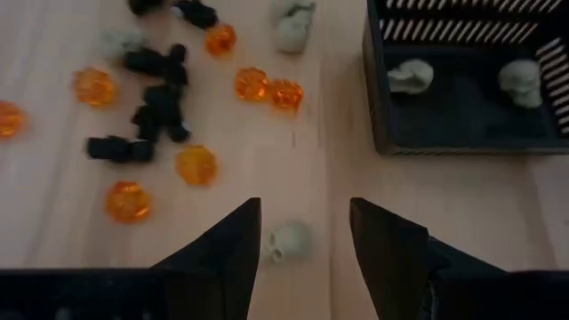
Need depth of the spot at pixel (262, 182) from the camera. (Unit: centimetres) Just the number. 17.7
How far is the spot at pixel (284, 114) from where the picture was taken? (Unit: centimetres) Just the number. 19.2
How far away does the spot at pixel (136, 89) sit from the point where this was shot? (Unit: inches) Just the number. 7.5
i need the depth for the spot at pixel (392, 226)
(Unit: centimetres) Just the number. 8.0
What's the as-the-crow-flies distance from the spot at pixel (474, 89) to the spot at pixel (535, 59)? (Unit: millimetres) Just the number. 57
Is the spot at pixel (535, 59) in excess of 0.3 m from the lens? no
